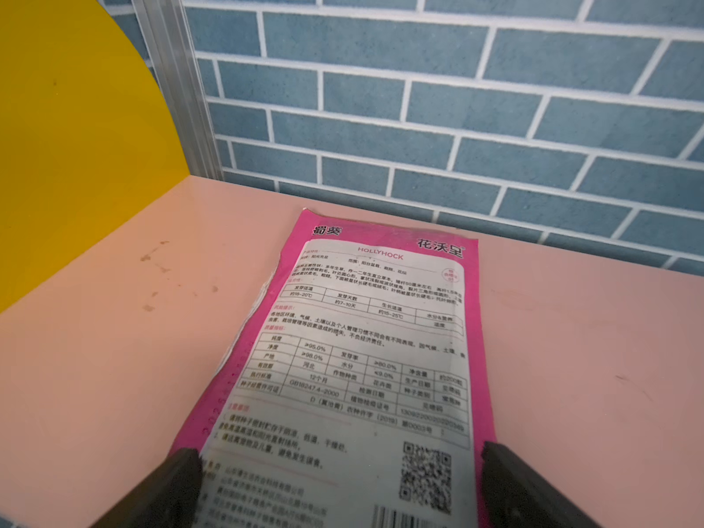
Q: Give the depth of the pink seed bag seen at (365, 348) relative to the camera.
A: It's about 130 millimeters away.
Q: Next: point (445, 314) or point (365, 117), which is closer to the camera?
A: Point (445, 314), by the look of it.
Q: the depth at point (575, 210)?
A: Point (575, 210) sits about 328 millimeters away.
Q: What is the distance between the camera and point (476, 216)?
A: Approximately 363 millimeters.
Q: Camera-to-point (308, 44) range?
A: It's 305 millimeters away.
Q: What's farther from the viewpoint: point (209, 498) or point (525, 185)?
A: Point (525, 185) is further away.
